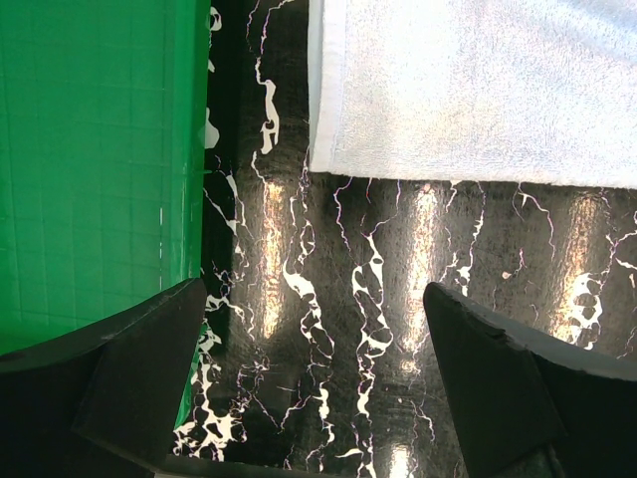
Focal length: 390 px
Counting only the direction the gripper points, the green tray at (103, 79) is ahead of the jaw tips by 8 in.
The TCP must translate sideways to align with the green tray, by 6 in left.
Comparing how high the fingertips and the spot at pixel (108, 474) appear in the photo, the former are higher.
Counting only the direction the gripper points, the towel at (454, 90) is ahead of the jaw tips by 7 in.
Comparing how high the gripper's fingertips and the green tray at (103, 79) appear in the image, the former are lower.
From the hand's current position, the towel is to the right.
